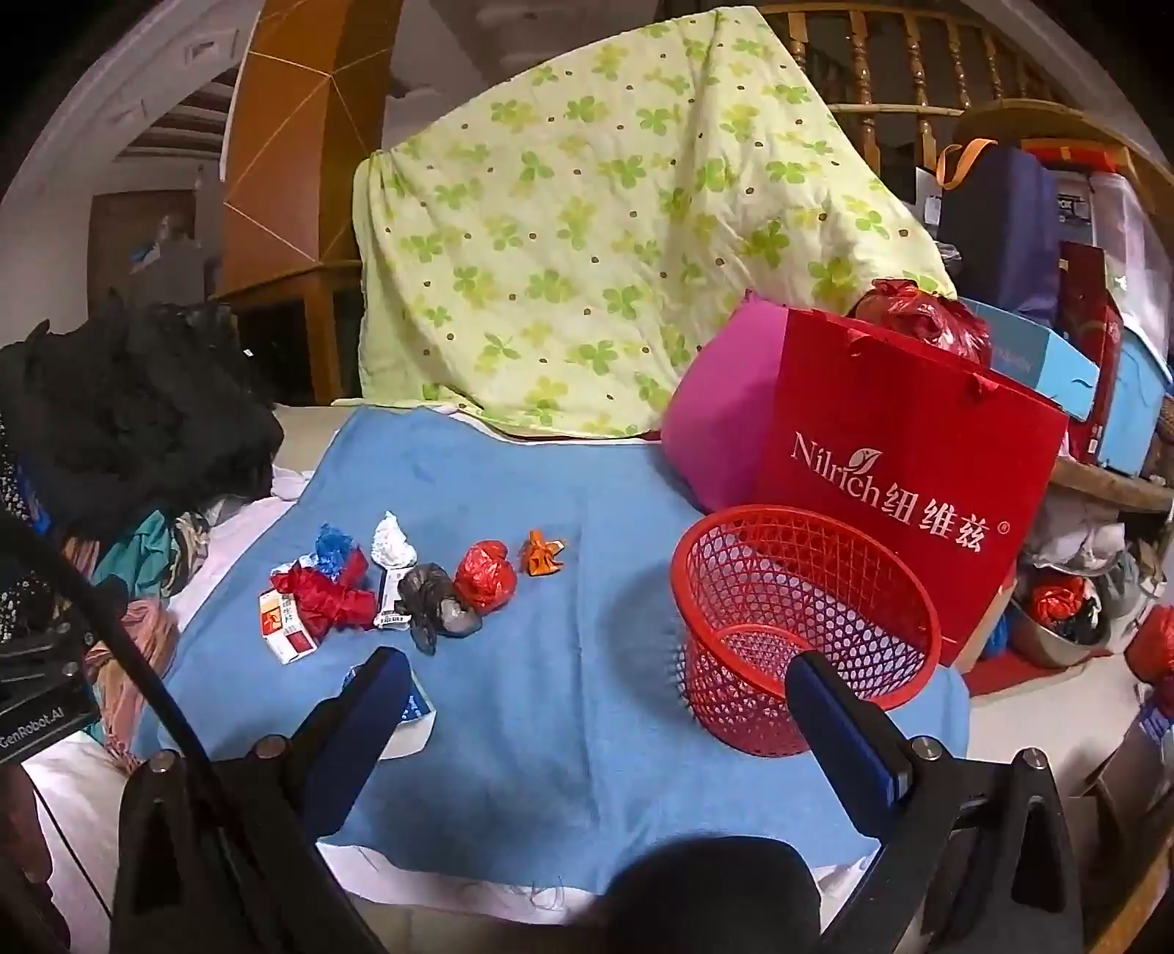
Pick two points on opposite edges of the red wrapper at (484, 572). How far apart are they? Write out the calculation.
Real size ~ 6.6 cm
Endpoints: (466, 554), (510, 598)
Apparent size = sqrt((510 - 466)**2 + (598 - 554)**2) = 62 px
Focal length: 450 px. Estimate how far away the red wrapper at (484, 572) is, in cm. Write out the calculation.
Distance = focal length * real size / apparent size = 450 * 6.6 / 62 = 47.9 cm
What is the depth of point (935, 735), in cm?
32.7
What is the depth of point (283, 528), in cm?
60.8
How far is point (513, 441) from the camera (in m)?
0.942
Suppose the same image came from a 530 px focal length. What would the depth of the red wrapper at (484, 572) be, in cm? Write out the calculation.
Distance = focal length * real size / apparent size = 530 * 6.6 / 62 = 56.4 cm
